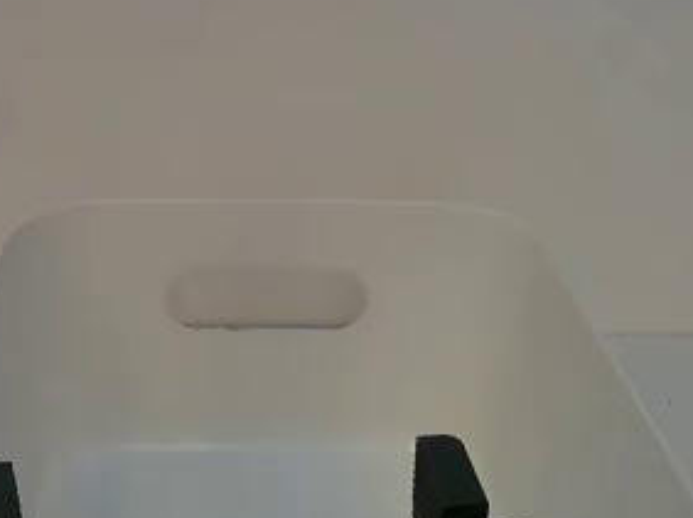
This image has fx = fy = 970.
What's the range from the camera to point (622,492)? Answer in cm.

28.8 cm from the camera.

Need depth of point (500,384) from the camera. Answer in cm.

38.3 cm, roughly.

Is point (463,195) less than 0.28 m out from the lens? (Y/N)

N

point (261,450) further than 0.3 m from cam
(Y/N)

Y

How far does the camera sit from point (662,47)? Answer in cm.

That's 42.5 cm.

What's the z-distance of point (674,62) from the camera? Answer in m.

0.430 m or so.

